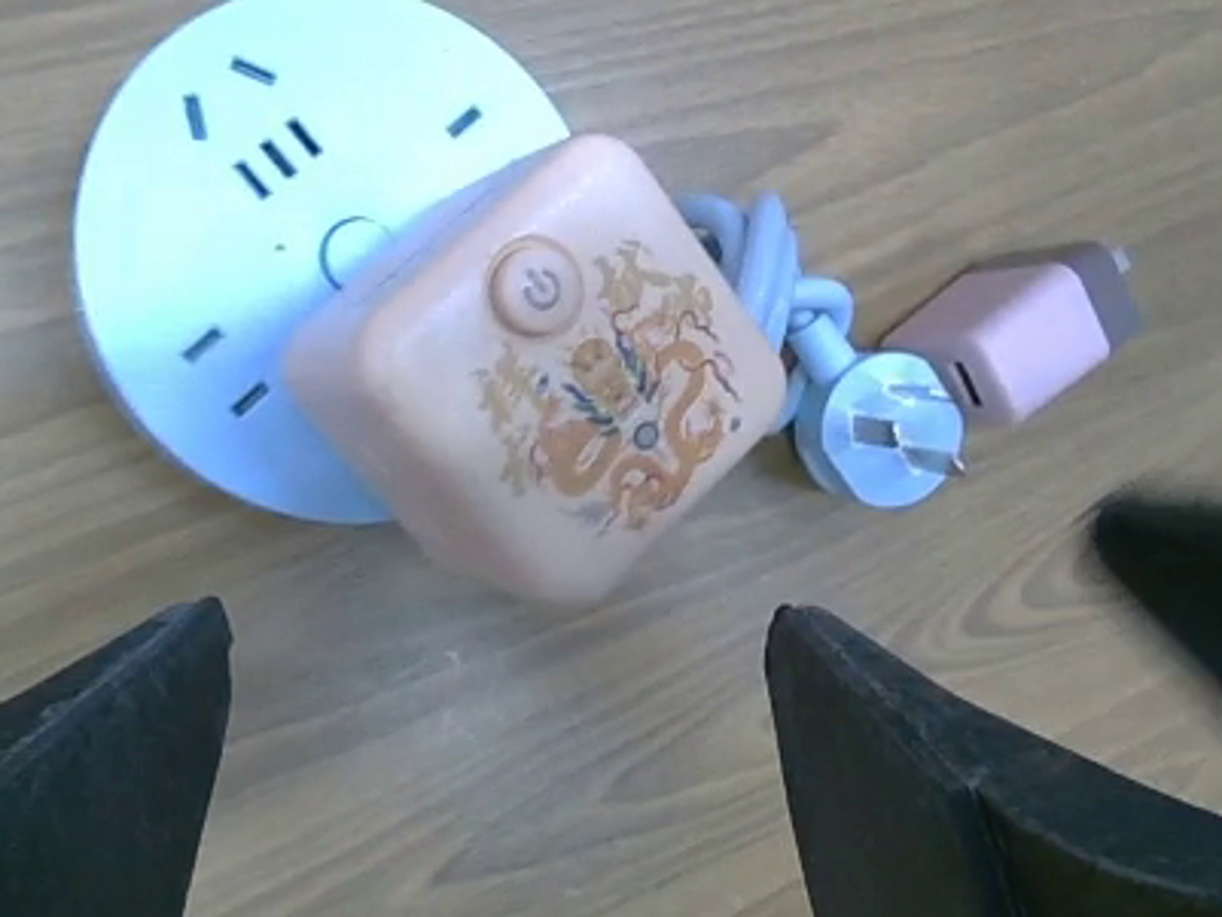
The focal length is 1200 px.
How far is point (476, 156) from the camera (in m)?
0.23
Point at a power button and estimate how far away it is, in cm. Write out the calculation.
Location: (531, 281)
Opposite edges: (536, 239), (536, 333)
Size in the image = 333 - 239 = 94 px
Actual size ≈ 1.3 cm
Depth = focal length * actual size / size in the image = 1200 * 1.3 / 94 = 16.6 cm
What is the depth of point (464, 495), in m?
0.17
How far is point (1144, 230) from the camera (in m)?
0.34
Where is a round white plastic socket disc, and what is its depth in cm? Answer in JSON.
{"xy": [309, 114], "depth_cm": 21.5}
